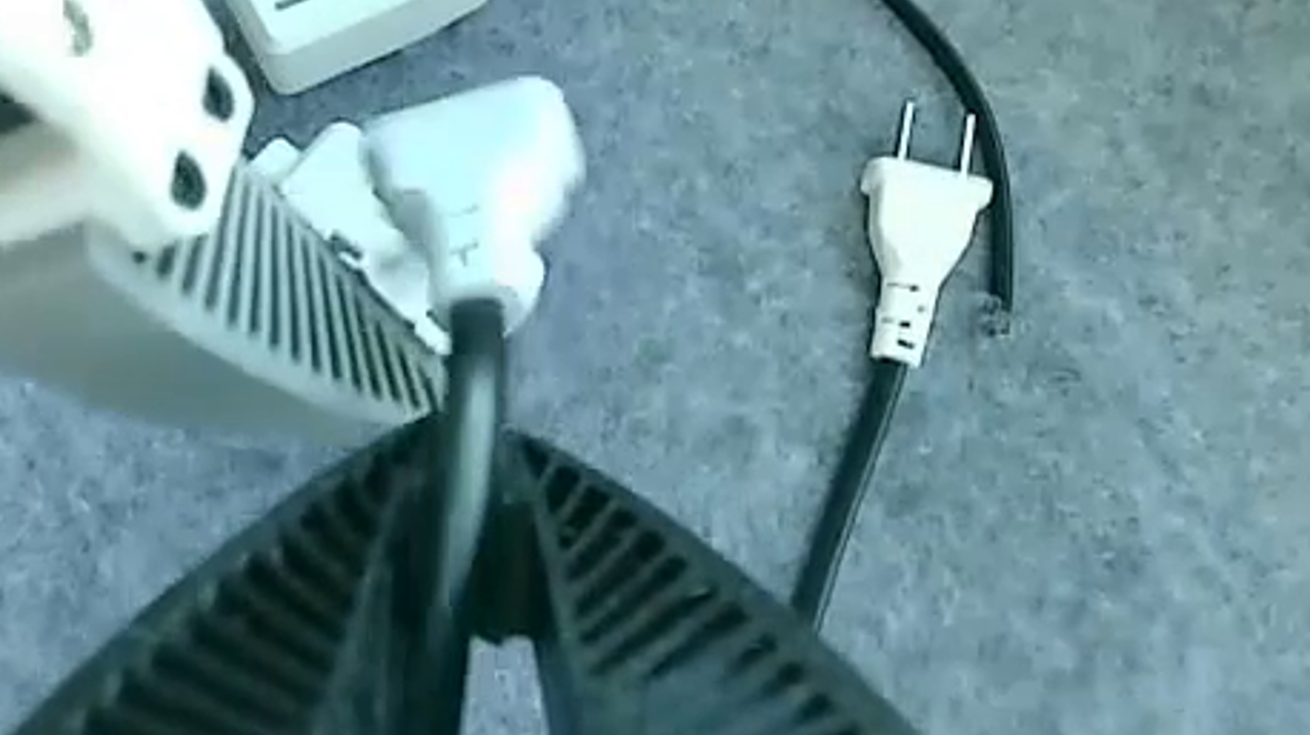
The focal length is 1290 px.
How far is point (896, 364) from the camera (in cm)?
24.7
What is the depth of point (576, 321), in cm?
24.6
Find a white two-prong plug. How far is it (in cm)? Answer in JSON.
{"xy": [925, 207], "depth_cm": 25.1}
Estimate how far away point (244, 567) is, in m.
0.10
